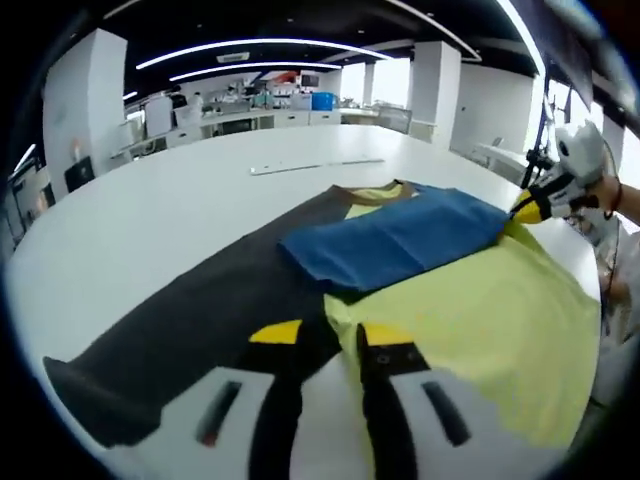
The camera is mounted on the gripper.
the thin white strip at (315, 166) z-depth: 16 in
estimated depth of the brown collar at (375, 192): 12 in
distance camera to the white table at (151, 200): 11 in
the surface at (351, 248) camera depth: 7 in
estimated depth of the surface at (281, 286): 6 in
sensor-to-surface at (504, 256) distance: 8 in
